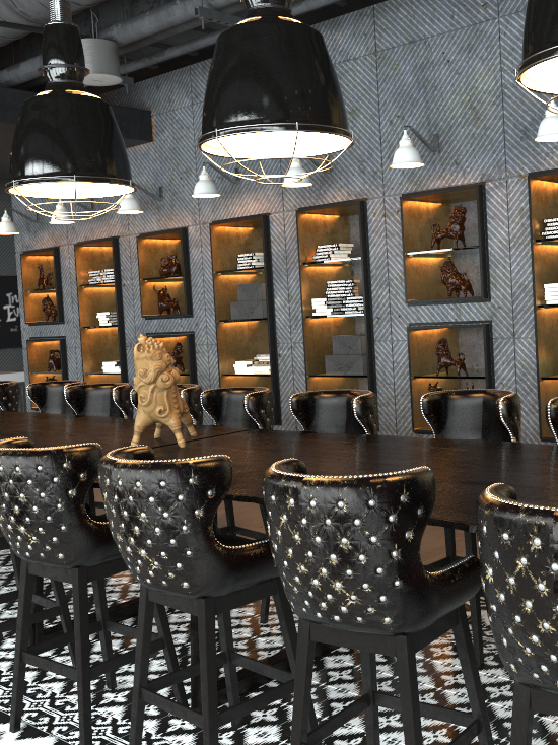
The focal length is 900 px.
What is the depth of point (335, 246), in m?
7.522
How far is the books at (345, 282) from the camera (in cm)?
747.4
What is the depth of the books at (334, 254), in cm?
753.0
